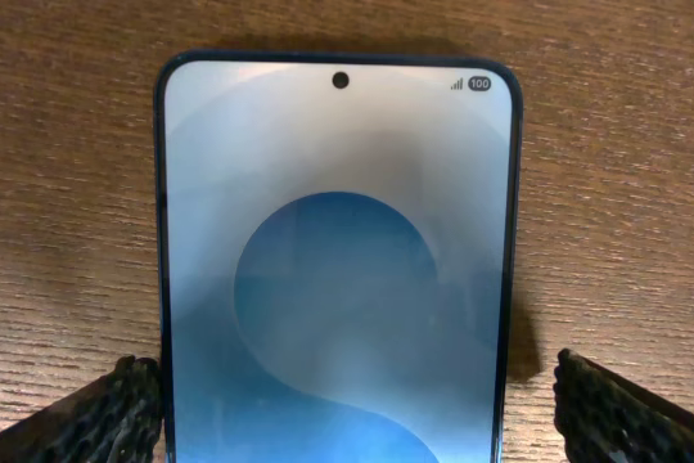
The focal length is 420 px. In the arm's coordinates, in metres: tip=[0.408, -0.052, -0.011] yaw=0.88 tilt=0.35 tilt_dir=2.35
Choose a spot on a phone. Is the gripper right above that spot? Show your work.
Phone: pixel (338, 156)
Where the gripper would land: (358, 376)
Offset right in the picture ≈ -0.005 m
Offset up in the picture ≈ 0.050 m
Picture right, in the arm's axes = (cos(yaw), sin(yaw)) = (cos(0.88), sin(0.88)) = (0.637, 0.771)
Picture up, in the arm's axes = (-sin(yaw), cos(yaw)) = (-0.771, 0.637)
Move = offset right * picture right + offset up * picture up = -0.005 * (0.637, 0.771) + 0.050 * (-0.771, 0.637) = (-0.042, 0.028) m
New position = tip + move = (0.408, -0.052) + (-0.042, 0.028) = (0.366, -0.024) m
Distance to move = sqrt((-0.042)^2 + 0.028^2) = 0.050 m
Lined up (within 0.02 m)? 0.050 >= 0.02, so no
